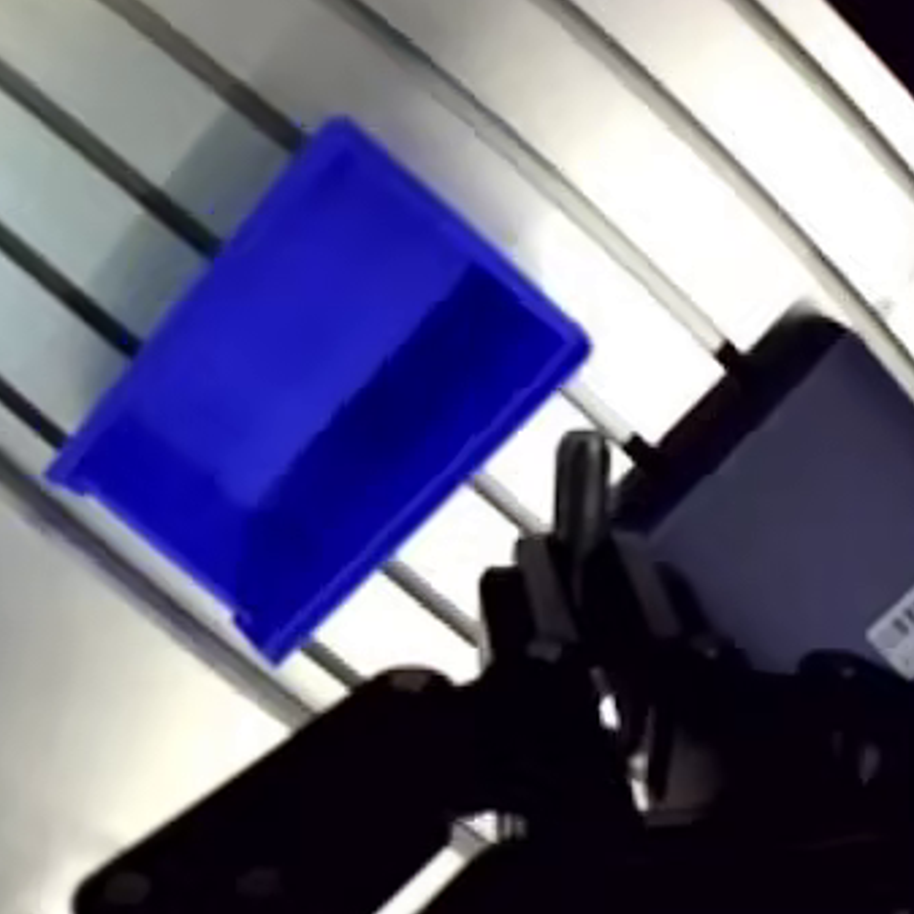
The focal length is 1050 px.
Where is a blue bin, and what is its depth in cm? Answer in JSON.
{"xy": [359, 351], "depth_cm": 38.1}
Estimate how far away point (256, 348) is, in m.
0.382
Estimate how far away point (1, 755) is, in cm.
44.1
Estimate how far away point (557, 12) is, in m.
0.344
